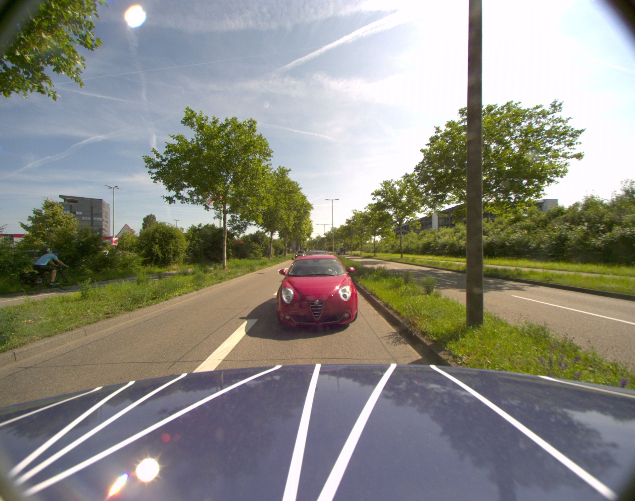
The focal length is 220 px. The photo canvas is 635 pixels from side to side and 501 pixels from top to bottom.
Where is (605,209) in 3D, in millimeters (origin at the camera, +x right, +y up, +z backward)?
(28792, 4364, -22415)

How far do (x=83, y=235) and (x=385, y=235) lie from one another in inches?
1747

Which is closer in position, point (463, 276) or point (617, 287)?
point (617, 287)

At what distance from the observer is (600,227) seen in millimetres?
19184

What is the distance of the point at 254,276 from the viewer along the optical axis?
15501mm

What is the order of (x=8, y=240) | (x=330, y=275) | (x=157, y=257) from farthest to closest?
(x=157, y=257)
(x=8, y=240)
(x=330, y=275)

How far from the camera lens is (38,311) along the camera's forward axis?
5.69 m

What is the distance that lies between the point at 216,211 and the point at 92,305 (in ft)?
32.8

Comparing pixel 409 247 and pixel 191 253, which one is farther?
pixel 409 247

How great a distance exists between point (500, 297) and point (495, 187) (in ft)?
30.9

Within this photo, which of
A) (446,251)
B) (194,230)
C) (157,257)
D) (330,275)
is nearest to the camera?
(330,275)

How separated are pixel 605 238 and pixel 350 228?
149 feet

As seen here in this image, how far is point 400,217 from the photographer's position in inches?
1212

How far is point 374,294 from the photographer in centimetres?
678

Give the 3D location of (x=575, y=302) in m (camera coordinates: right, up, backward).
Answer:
(8.10, -1.57, -7.04)

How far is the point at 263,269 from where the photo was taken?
741 inches

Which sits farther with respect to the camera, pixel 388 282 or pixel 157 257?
pixel 157 257

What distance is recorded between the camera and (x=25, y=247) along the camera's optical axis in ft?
34.9

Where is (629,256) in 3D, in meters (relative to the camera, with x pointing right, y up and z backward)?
(21.63, -0.25, -15.51)

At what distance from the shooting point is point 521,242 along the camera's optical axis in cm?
2461

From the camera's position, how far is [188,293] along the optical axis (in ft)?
26.8

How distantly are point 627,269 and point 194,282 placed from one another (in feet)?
85.5

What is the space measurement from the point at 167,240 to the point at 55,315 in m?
15.9
